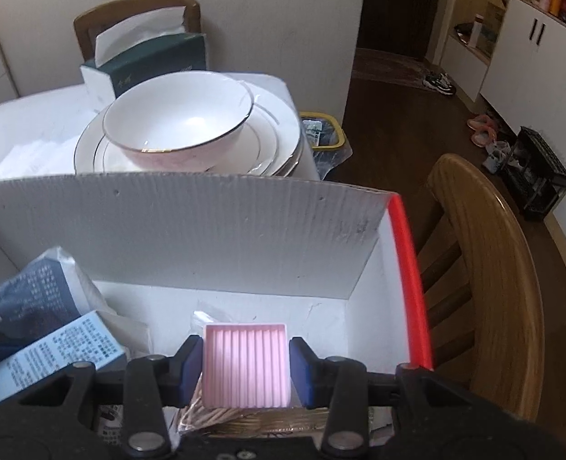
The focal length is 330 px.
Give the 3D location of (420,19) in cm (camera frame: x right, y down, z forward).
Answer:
(117.0, -174.9, 222.7)

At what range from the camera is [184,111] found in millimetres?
265

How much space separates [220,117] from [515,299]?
28.2cm

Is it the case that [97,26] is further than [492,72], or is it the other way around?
[492,72]

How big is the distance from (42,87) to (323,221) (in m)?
1.35

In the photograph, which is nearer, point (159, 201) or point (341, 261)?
point (159, 201)

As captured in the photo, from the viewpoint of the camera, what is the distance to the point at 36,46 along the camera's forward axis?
848 mm

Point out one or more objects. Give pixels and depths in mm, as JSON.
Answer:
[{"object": "pink ribbed tray", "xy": [245, 366], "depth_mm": 142}, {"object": "bowl", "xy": [181, 120], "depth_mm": 264}, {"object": "green tissue box", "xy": [150, 63], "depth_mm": 346}, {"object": "crinkled gold wrapper", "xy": [269, 422], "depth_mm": 133}]

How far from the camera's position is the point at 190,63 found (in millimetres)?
394

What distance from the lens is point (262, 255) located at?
0.661 feet

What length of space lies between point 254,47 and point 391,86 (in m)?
1.44

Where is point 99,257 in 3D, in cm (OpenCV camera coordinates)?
(-12.5, 1.7, 20.6)

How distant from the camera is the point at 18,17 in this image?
73.2cm

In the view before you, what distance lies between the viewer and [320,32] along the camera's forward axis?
99.1 cm

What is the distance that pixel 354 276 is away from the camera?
0.21m

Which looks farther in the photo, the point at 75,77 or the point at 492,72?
the point at 492,72

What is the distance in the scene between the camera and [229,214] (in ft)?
0.58

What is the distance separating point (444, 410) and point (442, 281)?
0.38 meters
